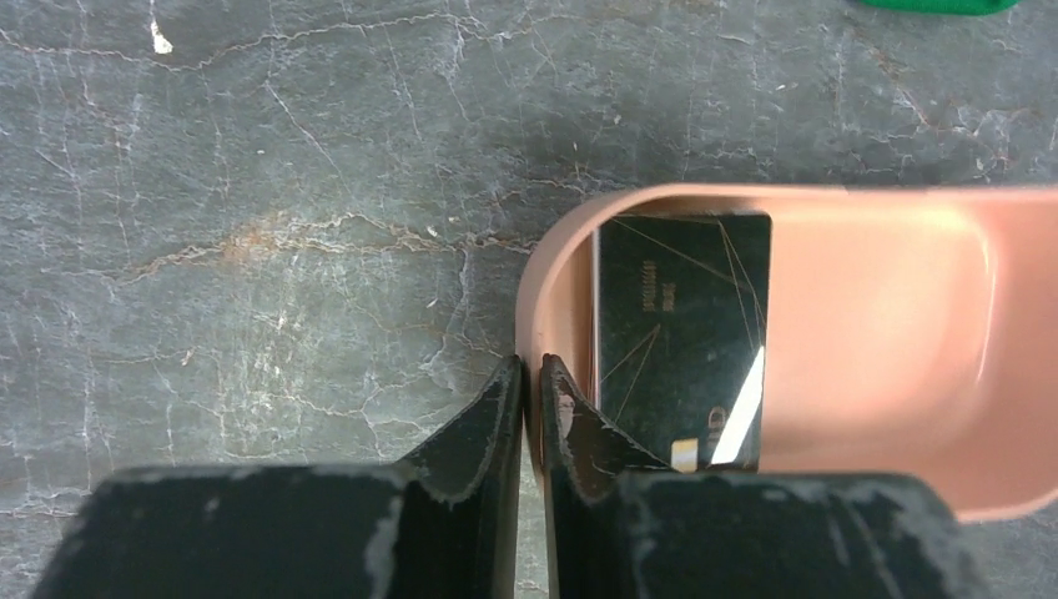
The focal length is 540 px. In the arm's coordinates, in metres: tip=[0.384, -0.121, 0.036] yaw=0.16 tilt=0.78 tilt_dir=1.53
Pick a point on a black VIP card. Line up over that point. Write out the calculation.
Black VIP card: at (681, 265)
Where the gripper would land: (516, 349)
Gap right in the picture ≈ 0.043 m
Gap up in the picture ≈ 0.028 m
Picture right, in the arm's axes = (cos(yaw), sin(yaw)) = (cos(0.16), sin(0.16)) = (0.987, 0.159)
Picture up, in the arm's axes = (-sin(yaw), cos(yaw)) = (-0.159, 0.987)
Move = gap right × picture right + gap up × picture up = 0.043 × (0.987, 0.159) + 0.028 × (-0.159, 0.987) = (0.038, 0.034) m
Goal = tip + move = (0.384, -0.121) + (0.038, 0.034) = (0.422, -0.087) m
Length of the move = √(0.038² + 0.034²) = 0.051 m
Lined up before moving (within 0.02 m)? 0.051 ≥ 0.02, so no
